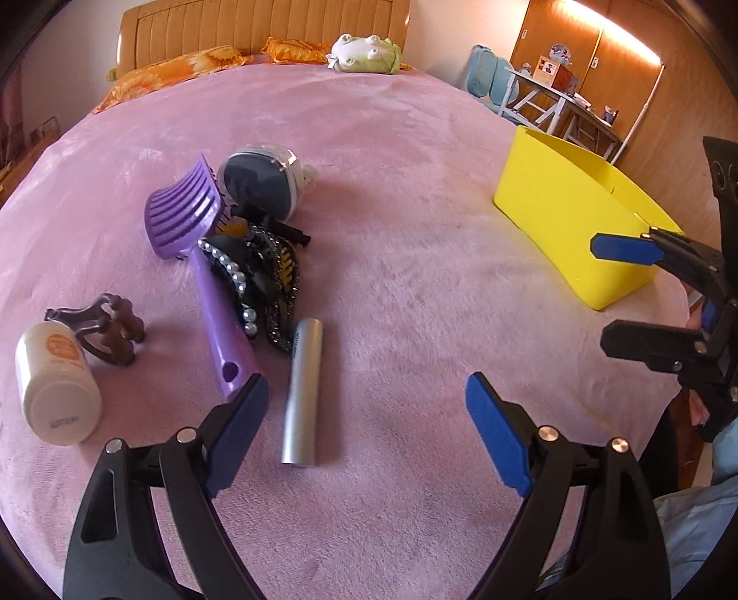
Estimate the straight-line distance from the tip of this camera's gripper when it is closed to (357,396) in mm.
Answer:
21

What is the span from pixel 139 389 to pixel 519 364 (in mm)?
240

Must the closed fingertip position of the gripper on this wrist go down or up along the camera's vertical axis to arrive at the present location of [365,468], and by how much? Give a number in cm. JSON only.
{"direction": "down", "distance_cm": 4.6}

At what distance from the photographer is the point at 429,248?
0.230m

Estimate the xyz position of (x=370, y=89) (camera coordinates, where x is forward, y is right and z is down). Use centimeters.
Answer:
(64.3, 1.0, -61.0)

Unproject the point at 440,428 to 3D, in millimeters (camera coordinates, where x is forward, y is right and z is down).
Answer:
(136, 39, 66)

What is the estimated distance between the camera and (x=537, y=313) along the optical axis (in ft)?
0.668

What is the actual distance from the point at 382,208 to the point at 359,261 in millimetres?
77

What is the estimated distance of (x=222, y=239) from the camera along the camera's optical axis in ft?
0.515

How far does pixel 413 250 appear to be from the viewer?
0.224 metres

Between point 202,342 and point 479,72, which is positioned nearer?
point 202,342

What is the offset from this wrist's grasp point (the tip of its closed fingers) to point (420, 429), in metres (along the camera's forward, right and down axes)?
(0.005, 0.028, 0.031)

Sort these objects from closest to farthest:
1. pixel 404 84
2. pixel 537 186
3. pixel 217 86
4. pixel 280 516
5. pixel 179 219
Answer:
pixel 280 516 → pixel 179 219 → pixel 537 186 → pixel 217 86 → pixel 404 84

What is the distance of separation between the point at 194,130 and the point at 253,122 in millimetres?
108

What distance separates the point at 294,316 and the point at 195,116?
21.31 inches

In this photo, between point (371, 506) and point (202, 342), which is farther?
point (202, 342)

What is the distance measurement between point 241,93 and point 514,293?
729mm

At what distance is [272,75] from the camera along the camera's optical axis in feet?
2.197

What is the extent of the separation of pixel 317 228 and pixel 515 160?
0.267 meters

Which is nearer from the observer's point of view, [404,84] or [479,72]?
[404,84]

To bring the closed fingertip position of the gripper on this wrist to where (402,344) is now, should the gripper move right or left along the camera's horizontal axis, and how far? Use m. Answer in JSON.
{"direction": "right", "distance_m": 0.022}

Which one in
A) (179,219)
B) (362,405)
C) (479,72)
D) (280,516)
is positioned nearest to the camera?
(280,516)

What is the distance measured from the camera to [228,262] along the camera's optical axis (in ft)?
0.500

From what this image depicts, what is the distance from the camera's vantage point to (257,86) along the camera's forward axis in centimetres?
55.6

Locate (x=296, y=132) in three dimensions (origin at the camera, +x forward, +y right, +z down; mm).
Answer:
(352, -102, -250)

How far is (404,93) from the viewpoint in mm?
687

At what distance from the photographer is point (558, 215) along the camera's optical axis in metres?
0.253
